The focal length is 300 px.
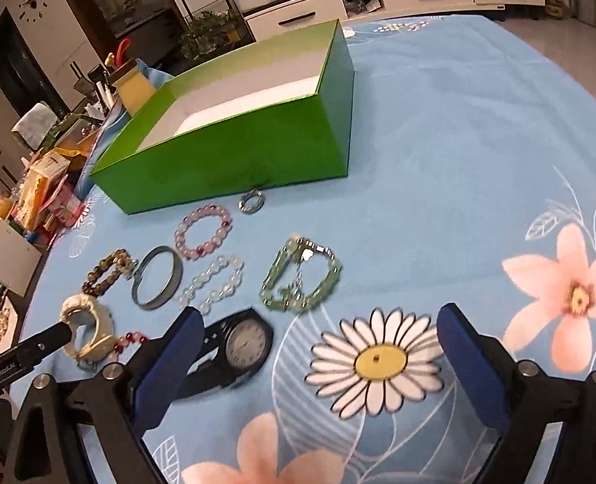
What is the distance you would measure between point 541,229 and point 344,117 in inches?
6.91

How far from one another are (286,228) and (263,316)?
0.223ft

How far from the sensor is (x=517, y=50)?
9.87 inches

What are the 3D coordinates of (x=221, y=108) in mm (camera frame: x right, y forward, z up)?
(-116, 393, 194)

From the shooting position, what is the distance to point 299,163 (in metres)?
0.219

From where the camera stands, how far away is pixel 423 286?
0.506 feet

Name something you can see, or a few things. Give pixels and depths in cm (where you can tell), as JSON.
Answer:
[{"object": "pink bead bracelet", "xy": [202, 226]}, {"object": "small ring", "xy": [251, 201]}, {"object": "clear bead bracelet", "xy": [212, 284]}, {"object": "cream watch", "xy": [86, 326], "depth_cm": 24.4}, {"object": "metal bangle", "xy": [157, 276]}, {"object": "open green box", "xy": [240, 138], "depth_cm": 20.5}]

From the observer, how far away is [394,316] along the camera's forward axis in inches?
5.97

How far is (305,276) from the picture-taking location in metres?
0.187

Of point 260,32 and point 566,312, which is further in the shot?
point 260,32

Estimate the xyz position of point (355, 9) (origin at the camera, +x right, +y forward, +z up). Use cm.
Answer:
(32.4, 138.3, 142.3)

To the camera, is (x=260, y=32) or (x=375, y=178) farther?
(x=260, y=32)

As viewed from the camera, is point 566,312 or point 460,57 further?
point 460,57

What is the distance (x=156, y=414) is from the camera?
0.243ft

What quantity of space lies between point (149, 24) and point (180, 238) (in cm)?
375.7

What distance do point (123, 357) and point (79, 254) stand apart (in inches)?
8.53

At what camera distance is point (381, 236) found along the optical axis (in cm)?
18.3

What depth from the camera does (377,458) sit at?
11.2 cm
